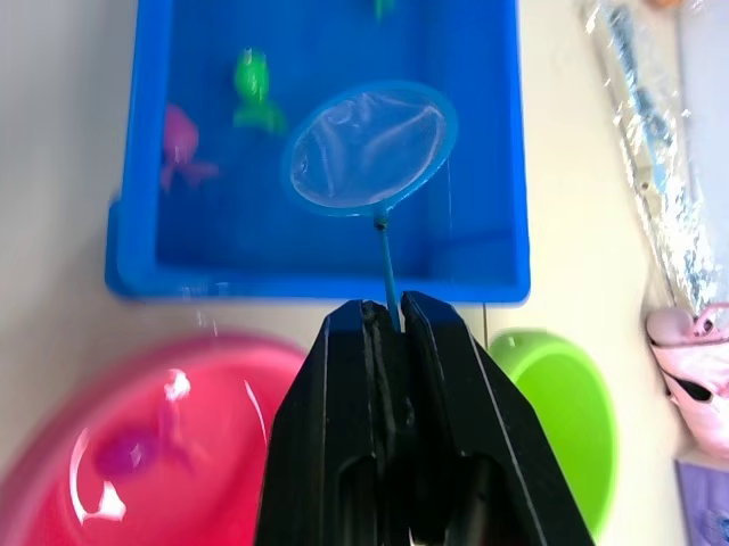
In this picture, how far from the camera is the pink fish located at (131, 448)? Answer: Somewhere near 17.9 cm.
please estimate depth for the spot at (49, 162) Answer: About 18.3 cm from the camera.
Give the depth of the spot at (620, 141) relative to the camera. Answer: Maybe 44.8 cm.
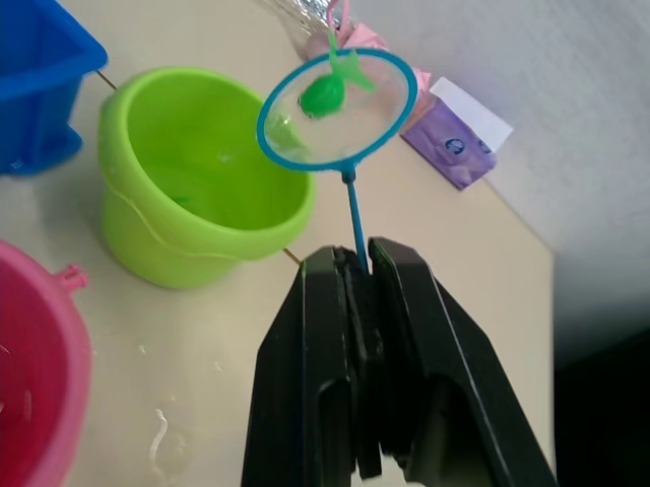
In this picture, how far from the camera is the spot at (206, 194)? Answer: Somewhere near 27.0 cm.
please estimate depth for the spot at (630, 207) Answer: About 56.8 cm from the camera.
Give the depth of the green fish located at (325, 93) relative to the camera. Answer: Maybe 17.7 cm.
